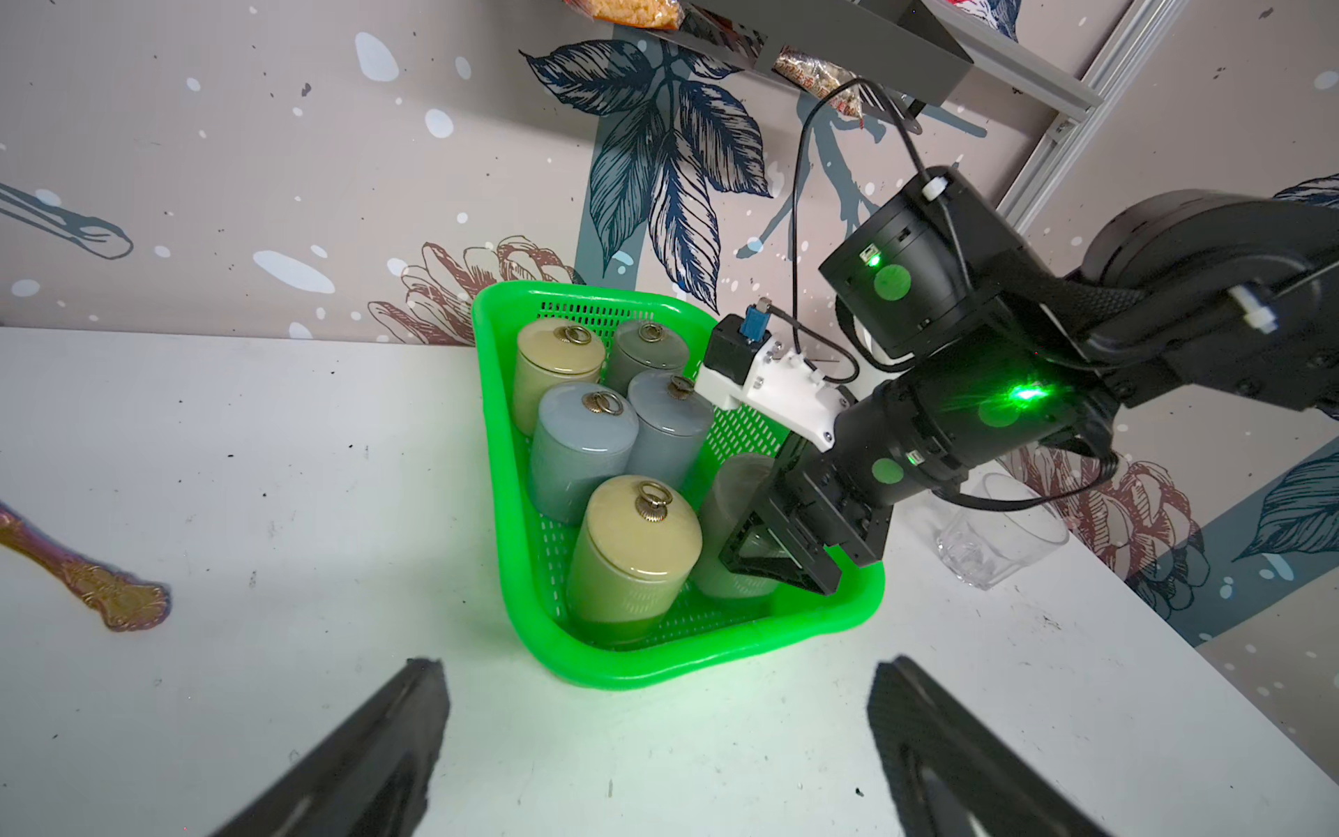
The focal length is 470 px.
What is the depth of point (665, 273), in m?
0.632
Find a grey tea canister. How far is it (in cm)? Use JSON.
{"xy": [588, 420], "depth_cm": 35.7}
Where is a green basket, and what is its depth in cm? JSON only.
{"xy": [746, 635], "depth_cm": 26.0}
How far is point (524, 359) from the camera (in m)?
0.407
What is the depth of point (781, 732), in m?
0.325
